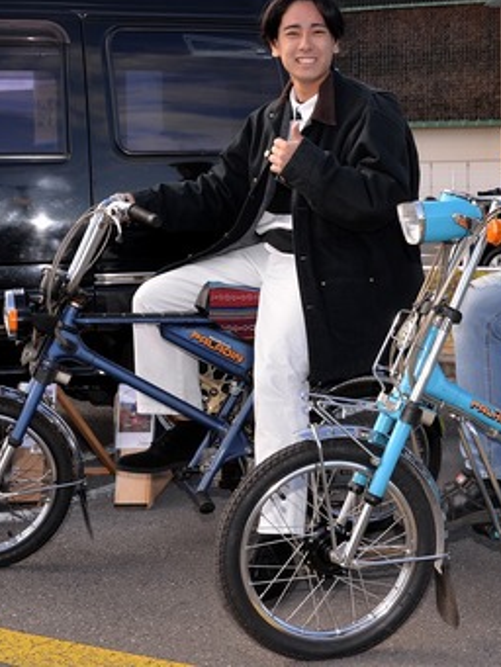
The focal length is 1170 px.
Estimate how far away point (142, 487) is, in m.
5.035
